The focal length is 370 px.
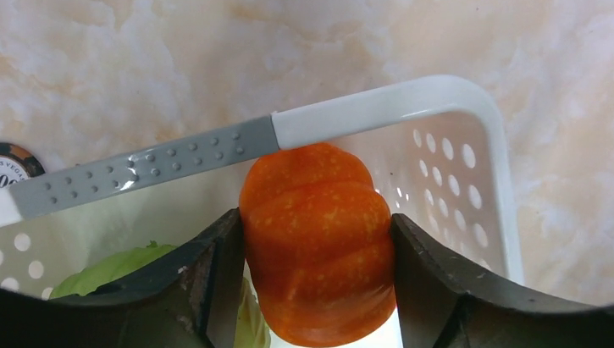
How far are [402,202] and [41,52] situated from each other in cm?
19.3

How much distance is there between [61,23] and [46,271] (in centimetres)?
12.0

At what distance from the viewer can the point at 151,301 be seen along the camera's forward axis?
0.064 meters

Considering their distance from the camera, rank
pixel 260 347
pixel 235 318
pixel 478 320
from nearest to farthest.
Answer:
pixel 478 320 → pixel 235 318 → pixel 260 347

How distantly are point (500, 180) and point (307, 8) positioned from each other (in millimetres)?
119

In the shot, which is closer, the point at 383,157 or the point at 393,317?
the point at 383,157

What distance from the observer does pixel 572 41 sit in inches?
7.05

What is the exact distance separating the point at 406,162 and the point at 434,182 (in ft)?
0.100

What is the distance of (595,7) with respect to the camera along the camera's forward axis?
0.576 feet

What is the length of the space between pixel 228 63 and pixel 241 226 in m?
0.087

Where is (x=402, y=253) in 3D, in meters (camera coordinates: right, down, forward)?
(0.031, 0.026, 0.119)

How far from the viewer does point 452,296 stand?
73mm

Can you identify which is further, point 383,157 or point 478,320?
point 383,157

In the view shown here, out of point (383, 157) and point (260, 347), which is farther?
point (383, 157)

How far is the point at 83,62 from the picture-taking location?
0.177m

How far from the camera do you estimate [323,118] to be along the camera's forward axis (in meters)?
0.104

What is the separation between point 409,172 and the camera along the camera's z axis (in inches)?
7.45

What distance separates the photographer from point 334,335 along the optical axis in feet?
0.409

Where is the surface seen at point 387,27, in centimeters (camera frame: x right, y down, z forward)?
(3.9, -7.1, 17.6)

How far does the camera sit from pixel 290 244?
114 mm

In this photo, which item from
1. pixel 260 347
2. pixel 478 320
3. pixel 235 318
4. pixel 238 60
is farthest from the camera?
pixel 238 60

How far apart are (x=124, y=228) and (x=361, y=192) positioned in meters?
0.139

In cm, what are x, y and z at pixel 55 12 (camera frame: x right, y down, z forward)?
(-11.7, -7.5, 17.2)
